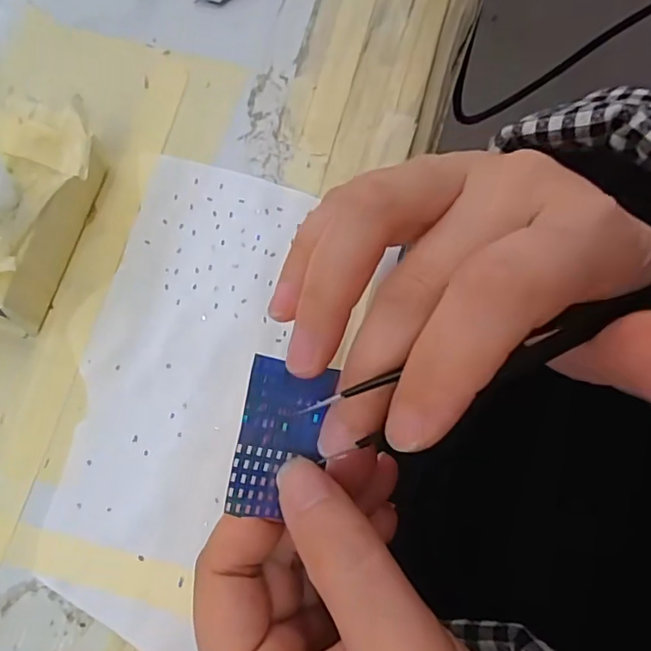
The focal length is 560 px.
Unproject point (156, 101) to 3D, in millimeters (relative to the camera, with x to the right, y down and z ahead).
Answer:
(-75, -98, 244)

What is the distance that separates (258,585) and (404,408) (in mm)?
69

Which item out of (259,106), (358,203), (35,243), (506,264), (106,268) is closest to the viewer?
(506,264)

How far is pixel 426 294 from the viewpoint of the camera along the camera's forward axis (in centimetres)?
13.6

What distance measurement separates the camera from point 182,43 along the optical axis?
25.4cm

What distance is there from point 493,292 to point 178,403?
13.2 cm

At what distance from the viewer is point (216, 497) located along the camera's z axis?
20.0 centimetres

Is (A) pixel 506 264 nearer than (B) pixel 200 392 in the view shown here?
Yes

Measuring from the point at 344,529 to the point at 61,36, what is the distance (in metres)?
0.248

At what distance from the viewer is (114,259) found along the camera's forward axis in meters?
0.221

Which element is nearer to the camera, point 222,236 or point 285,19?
point 222,236

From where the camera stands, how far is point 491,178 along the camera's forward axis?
153 millimetres

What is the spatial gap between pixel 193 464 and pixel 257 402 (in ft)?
0.214

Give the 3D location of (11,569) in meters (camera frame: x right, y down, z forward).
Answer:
(-0.114, 0.089, 0.186)

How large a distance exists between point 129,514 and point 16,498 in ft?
0.140

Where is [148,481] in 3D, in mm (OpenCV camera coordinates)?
(-66, 58, 199)

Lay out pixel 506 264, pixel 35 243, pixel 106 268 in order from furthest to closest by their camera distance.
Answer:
pixel 106 268
pixel 35 243
pixel 506 264

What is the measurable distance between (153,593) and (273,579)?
0.179 ft

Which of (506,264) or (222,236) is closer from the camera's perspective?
(506,264)

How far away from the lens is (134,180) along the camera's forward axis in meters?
0.232

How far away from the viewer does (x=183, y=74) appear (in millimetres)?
250

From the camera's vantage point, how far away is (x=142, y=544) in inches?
7.57

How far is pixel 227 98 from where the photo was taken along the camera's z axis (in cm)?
24.8
